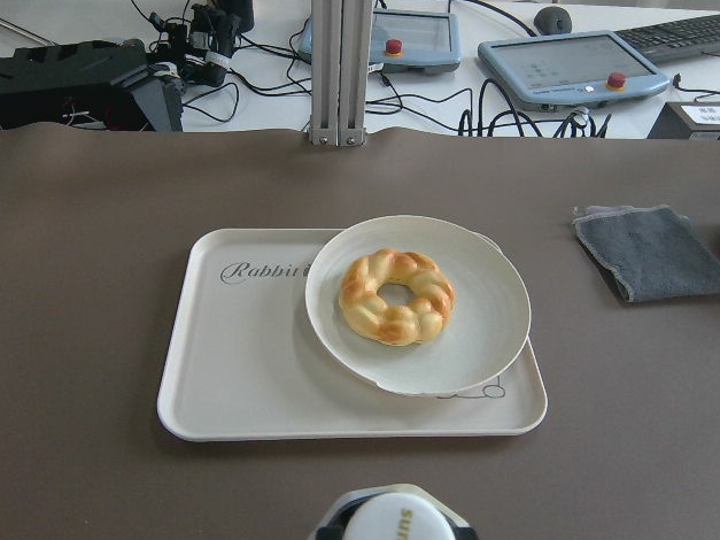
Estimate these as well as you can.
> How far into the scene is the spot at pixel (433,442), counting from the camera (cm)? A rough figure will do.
41 centimeters
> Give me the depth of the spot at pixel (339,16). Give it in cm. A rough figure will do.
54 centimeters
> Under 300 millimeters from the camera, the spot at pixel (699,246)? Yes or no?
no
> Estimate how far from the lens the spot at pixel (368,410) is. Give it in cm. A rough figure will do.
42 centimeters
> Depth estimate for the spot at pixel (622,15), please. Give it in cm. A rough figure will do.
123 centimeters
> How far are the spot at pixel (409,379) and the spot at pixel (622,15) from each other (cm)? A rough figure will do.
118 centimeters
